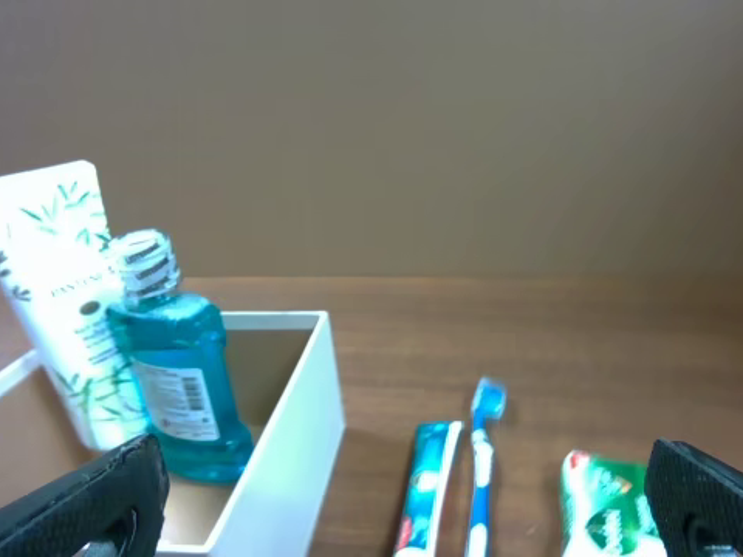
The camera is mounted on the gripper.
the white Pantene tube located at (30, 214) horizontal side vs hand - Left.
fingers to the white Pantene tube forward along the tool axis - 20 centimetres.
fingertips to the blue Listerine mouthwash bottle along approach axis - 18 centimetres.
the blue Listerine mouthwash bottle lateral position vs fingertips - 15 centimetres to the left.
